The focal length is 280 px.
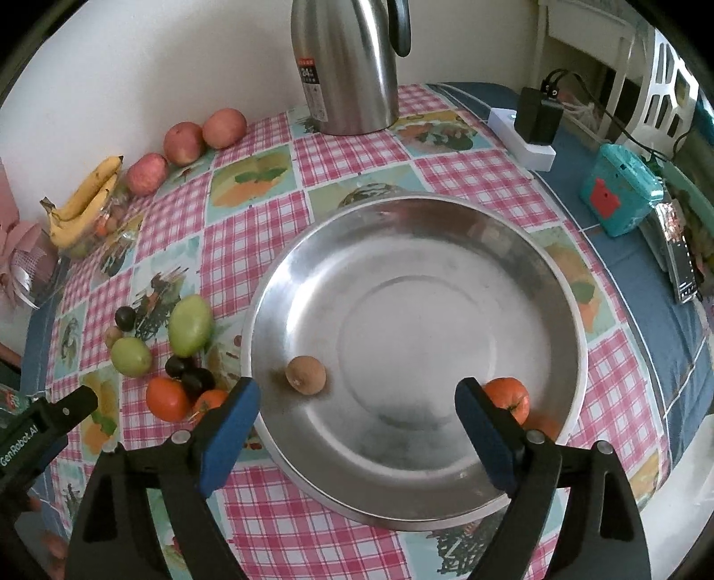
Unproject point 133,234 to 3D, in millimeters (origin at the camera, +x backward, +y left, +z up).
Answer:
(-302, 336, 109)

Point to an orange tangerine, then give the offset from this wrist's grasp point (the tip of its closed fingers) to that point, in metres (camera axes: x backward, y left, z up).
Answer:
[506,397], offset (-0.010, -0.089, -0.017)

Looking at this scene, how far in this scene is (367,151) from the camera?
28.9cm

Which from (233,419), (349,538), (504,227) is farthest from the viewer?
(504,227)

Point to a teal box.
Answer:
[620, 196]

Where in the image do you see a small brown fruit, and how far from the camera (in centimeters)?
(305, 374), 17.1 centimeters

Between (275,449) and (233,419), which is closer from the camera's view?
(233,419)

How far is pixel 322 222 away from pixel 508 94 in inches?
20.14

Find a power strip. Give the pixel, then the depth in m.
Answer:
(518,141), 0.245 m

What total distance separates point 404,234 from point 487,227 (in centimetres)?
6.9

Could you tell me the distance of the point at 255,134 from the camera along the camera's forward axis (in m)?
0.36

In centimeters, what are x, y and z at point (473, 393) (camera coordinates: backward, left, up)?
(-9.4, -4.5, -3.3)

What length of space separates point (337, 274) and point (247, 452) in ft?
0.51

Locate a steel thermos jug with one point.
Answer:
(346, 67)

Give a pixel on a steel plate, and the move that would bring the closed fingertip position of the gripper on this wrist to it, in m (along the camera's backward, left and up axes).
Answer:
(446, 249), offset (-0.086, -0.074, 0.084)

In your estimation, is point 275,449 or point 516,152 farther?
point 516,152

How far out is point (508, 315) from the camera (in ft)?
0.62

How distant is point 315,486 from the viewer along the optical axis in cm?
13.0

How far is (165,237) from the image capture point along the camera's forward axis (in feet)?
0.92

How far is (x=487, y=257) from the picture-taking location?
203mm

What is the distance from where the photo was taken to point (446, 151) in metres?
0.28

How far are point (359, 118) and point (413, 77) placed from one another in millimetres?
223

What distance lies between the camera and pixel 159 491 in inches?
6.14
